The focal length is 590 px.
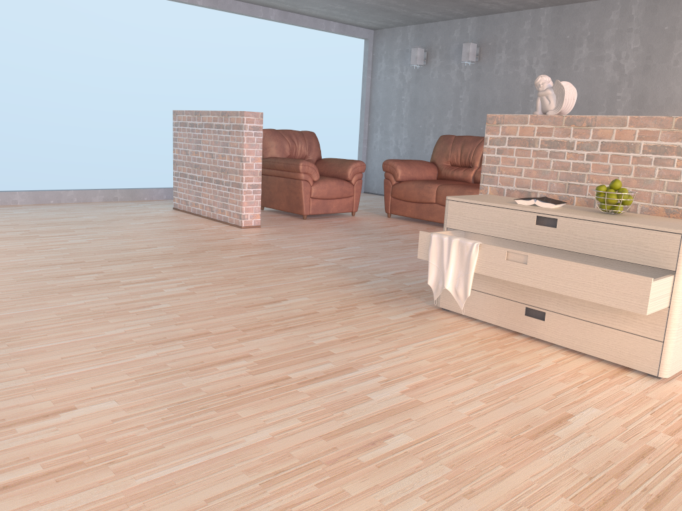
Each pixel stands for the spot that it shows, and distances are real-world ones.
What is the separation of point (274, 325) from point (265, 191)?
3.98 meters

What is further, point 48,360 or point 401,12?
point 401,12

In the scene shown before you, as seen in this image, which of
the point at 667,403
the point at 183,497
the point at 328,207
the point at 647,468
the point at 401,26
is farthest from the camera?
the point at 401,26

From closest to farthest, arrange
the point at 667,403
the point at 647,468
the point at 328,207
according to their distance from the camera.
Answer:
the point at 647,468 < the point at 667,403 < the point at 328,207

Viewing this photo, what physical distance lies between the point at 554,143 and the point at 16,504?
2.78 meters

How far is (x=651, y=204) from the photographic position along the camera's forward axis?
275cm

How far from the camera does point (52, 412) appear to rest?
1853 millimetres

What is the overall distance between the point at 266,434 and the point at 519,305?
1.51m

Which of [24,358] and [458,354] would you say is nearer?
[24,358]

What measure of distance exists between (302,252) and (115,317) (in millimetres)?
1922

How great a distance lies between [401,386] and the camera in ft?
7.14

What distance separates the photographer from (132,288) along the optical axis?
3286mm

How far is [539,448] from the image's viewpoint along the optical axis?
179 cm

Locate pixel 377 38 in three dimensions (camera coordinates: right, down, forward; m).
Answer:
(0.55, -3.28, 8.92)

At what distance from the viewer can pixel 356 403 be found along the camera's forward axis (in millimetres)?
2025

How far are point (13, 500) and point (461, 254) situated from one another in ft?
6.54

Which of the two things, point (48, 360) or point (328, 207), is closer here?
point (48, 360)

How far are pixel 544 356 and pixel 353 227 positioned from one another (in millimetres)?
3440

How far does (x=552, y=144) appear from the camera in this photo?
3085mm

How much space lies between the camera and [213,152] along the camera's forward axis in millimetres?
5710

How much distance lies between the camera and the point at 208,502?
145cm

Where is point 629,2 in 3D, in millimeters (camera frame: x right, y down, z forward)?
(3020, -2644, 6178)

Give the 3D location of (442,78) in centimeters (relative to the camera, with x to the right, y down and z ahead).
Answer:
(139, -243, 808)
